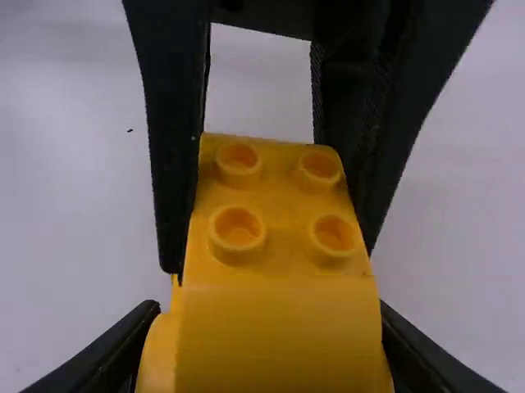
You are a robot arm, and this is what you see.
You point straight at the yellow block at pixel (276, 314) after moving 0.2 centimetres to the right and 3.0 centimetres up.
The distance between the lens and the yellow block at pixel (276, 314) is 5.7 centimetres.
